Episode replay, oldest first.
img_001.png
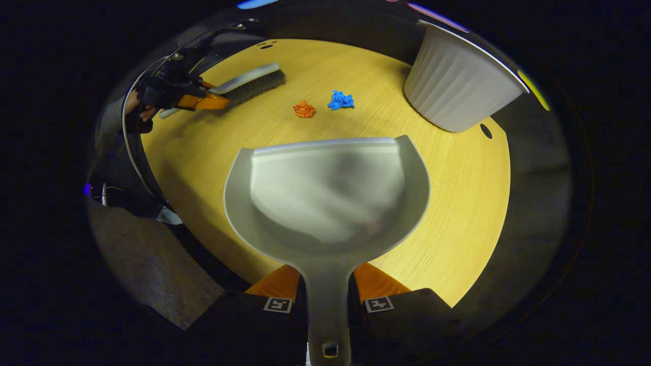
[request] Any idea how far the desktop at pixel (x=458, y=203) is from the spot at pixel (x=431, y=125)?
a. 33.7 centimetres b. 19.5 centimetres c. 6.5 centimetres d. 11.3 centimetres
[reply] b
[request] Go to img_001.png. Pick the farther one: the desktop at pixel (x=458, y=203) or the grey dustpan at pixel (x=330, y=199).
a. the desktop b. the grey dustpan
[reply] a
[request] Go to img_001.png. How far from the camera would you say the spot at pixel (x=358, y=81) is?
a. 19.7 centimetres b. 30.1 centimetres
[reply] b
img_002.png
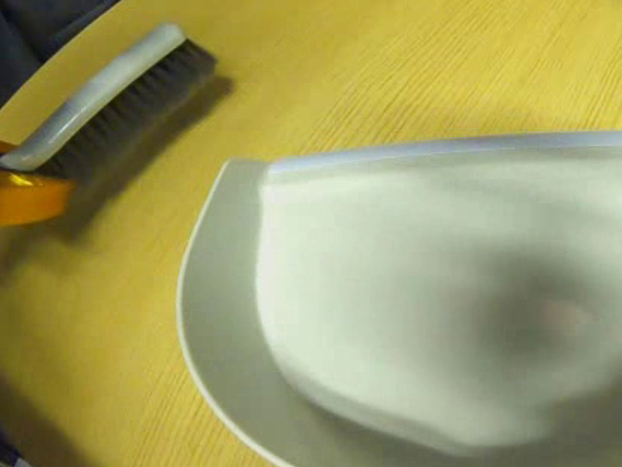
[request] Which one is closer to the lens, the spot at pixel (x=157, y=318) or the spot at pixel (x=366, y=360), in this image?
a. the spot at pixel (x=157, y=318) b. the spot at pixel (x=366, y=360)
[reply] b
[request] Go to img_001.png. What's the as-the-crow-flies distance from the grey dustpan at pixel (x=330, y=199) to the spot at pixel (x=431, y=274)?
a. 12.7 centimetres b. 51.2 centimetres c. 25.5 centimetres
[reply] c
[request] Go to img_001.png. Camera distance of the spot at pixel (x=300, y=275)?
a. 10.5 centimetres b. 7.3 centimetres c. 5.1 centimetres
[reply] a
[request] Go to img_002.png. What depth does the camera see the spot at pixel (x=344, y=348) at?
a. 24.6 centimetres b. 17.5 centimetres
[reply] b
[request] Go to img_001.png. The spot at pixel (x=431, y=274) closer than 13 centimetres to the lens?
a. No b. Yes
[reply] a
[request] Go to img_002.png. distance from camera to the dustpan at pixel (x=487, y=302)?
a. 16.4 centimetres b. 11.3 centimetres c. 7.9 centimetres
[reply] a
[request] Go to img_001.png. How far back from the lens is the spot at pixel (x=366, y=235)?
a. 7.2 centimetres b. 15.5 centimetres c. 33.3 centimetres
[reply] b
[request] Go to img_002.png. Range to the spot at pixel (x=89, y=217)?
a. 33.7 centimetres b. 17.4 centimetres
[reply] a
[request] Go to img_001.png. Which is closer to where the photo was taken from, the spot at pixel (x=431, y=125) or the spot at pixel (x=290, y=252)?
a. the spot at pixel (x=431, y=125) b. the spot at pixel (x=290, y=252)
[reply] b
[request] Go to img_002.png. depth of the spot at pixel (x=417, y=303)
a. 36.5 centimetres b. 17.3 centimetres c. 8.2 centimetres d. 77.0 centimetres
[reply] b
